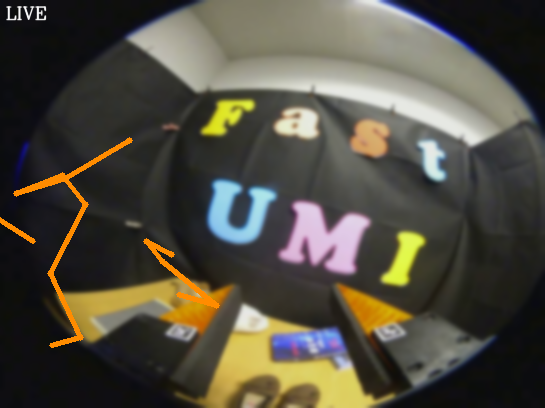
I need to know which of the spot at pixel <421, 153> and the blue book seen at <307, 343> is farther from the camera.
That's the spot at pixel <421, 153>.
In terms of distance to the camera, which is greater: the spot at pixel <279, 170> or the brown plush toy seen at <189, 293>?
Probably the spot at pixel <279, 170>.
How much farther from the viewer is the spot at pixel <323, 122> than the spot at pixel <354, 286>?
Estimated 18.3 centimetres.
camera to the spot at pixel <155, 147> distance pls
108.0 centimetres from the camera.
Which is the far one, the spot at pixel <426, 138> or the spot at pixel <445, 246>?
The spot at pixel <426, 138> is further away.
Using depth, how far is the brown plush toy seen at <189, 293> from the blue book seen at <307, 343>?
Around 52.6 centimetres.
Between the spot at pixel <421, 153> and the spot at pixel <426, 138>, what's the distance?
About 14.4 centimetres.
